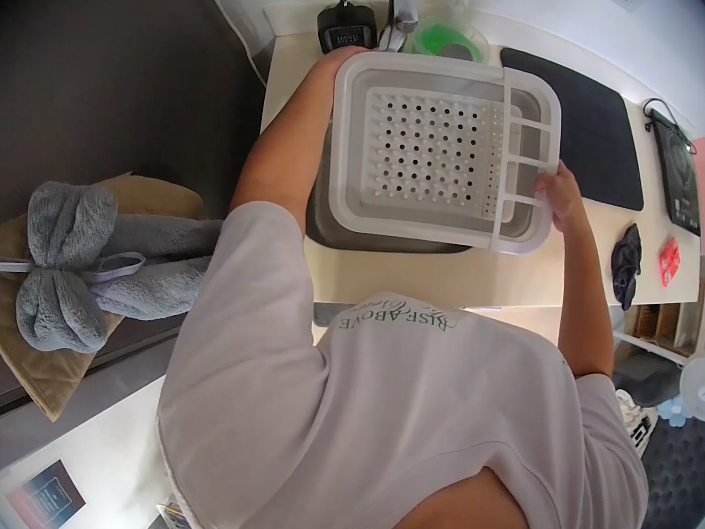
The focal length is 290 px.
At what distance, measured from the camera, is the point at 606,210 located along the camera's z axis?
470 mm

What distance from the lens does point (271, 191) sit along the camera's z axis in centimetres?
28.3

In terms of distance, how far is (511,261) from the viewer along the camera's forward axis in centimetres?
47.4

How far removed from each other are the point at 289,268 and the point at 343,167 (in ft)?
0.824

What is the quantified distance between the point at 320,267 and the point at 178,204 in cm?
27.8

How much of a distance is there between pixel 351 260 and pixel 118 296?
392 mm

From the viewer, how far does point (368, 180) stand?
19.29 inches

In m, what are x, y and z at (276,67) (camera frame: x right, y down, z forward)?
(-0.155, -0.415, 0.489)

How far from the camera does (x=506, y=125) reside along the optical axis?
0.333 m

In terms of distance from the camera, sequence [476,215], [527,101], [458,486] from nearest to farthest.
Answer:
[458,486]
[527,101]
[476,215]

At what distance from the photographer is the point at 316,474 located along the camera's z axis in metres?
0.117

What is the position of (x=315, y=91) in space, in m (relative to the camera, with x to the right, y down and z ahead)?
(-0.048, -0.231, 0.335)

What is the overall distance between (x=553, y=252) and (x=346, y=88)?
1.516 ft

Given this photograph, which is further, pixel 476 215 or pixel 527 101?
pixel 476 215

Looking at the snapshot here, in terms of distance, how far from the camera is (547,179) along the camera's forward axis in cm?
31.9

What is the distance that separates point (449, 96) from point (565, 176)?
9.05 inches

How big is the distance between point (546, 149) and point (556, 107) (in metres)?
0.070

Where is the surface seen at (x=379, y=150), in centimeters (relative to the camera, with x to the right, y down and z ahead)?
(4.6, -19.5, 46.9)

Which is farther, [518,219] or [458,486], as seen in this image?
[518,219]

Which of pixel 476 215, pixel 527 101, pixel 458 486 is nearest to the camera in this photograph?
pixel 458 486

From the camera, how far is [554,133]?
31.3 centimetres

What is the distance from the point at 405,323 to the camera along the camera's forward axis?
22.0 cm
